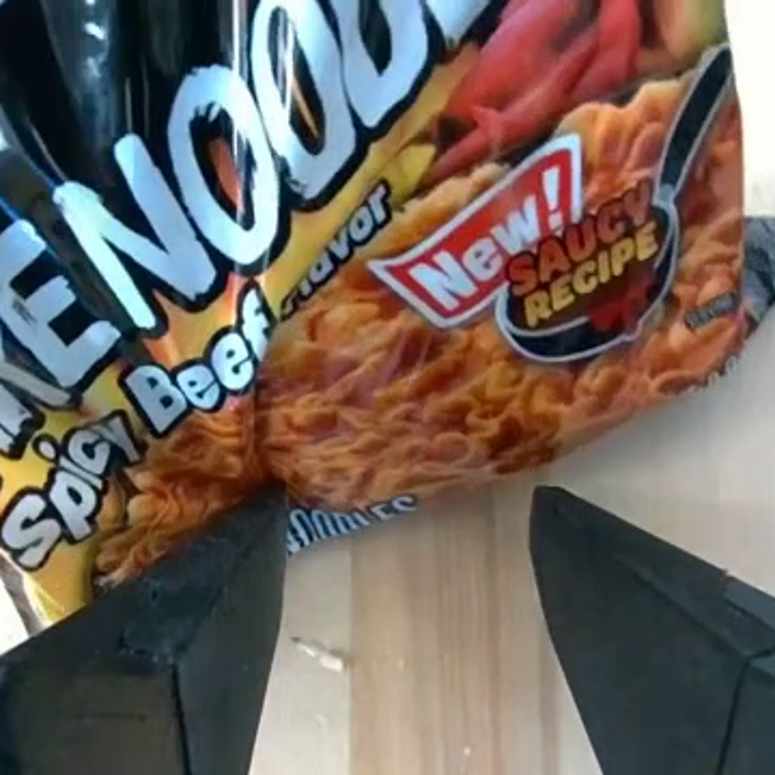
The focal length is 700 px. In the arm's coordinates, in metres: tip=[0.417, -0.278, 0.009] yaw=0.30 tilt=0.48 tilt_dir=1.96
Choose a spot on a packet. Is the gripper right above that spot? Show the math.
Packet: pixel (300, 283)
Where the gripper would land: (410, 516)
Error right in the image ≈ -0.013 m
Error up in the image ≈ 0.026 m
Image right, in the arm's axes = (cos(yaw), sin(yaw)) = (cos(0.30), sin(0.30)) = (0.955, 0.296)
Image up, in the arm's axes = (-sin(yaw), cos(yaw)) = (-0.296, 0.955)
Move = error right * image right + error up * image up = -0.013 * (0.955, 0.296) + 0.026 * (-0.296, 0.955) = (-0.020, 0.021) m
Target = tip + move = (0.417, -0.278) + (-0.020, 0.021) = (0.397, -0.257) m
Distance to move = sqrt((-0.020)^2 + 0.021^2) = 0.029 m
Lined up (within 0.02 m)? 0.029 >= 0.02, so no
